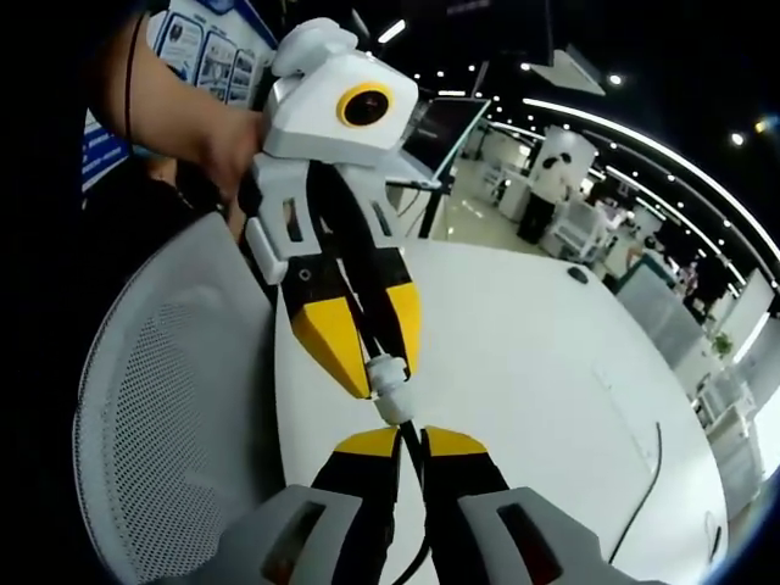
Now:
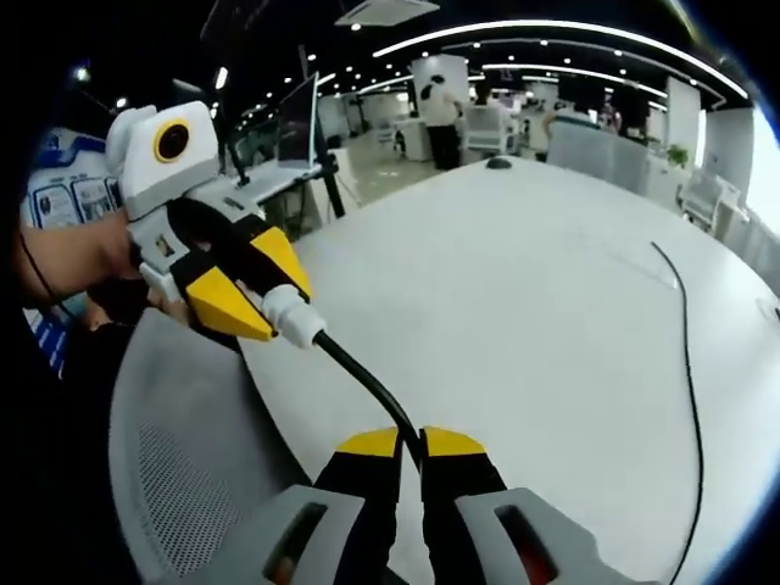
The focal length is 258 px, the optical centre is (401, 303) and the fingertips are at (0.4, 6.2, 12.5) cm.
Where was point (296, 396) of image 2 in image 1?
[303, 402]
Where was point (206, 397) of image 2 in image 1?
[224, 337]
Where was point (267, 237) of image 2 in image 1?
[403, 291]
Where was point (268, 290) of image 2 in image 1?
[382, 355]
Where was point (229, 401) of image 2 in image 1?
[243, 352]
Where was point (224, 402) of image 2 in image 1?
[238, 348]
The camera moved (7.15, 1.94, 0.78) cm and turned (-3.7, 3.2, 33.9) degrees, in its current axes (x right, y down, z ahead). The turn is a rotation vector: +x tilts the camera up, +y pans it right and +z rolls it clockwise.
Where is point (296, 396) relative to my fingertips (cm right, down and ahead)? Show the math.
In image 1: (303, 402)
Lens distortion: too large to triangulate
Depth by eye: about 27.2 cm
Right of the camera: about -12.4 cm
Down from the camera: about 11.0 cm
From the fingertips = (right, down, depth) - fingertips = (-12.4, 11.0, 27.2) - (0.4, 6.2, 12.5) = (-12.8, 4.8, 14.7) cm
If I closed now, would that point be between the fingertips? no
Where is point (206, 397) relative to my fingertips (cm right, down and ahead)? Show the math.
In image 1: (224, 337)
Lens distortion: too large to triangulate
Depth by eye: about 22.7 cm
Right of the camera: about -23.4 cm
Down from the camera: about 11.3 cm
From the fingertips = (right, down, depth) - fingertips = (-23.4, 11.3, 22.7) - (0.4, 6.2, 12.5) = (-23.8, 5.1, 10.2) cm
If I closed now, would that point be between the fingertips? no
